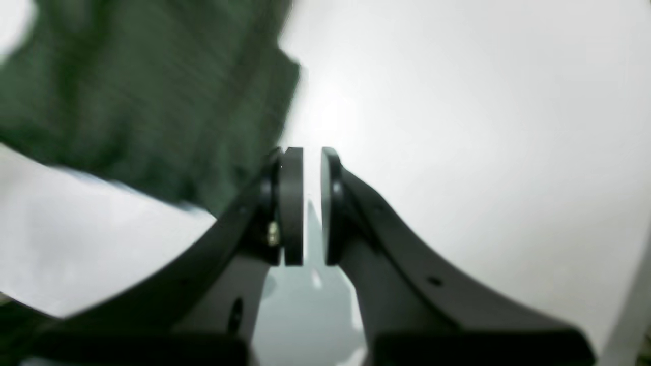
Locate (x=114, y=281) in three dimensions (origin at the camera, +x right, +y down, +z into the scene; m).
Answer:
(-0.167, 0.078, 0.220)

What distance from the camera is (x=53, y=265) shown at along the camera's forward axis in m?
0.216

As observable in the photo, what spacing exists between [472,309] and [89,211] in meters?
0.271

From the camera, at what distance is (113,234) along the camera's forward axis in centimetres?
22.0

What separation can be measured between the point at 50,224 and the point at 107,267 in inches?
2.17

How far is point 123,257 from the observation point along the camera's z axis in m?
0.221

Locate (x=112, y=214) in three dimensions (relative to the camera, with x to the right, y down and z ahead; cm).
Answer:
(-16.9, 2.4, 22.0)

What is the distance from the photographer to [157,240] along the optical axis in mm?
222

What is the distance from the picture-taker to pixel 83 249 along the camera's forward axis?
21.8 centimetres

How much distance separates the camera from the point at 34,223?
0.215 meters

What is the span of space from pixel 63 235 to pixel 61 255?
0.053 feet

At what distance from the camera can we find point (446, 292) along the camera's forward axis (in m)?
0.054

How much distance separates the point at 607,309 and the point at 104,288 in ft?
1.434

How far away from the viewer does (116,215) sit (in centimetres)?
22.0

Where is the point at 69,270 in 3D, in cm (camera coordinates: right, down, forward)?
(-20.1, 6.9, 21.7)

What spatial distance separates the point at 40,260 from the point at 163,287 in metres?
0.252

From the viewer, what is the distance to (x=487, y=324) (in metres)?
0.046
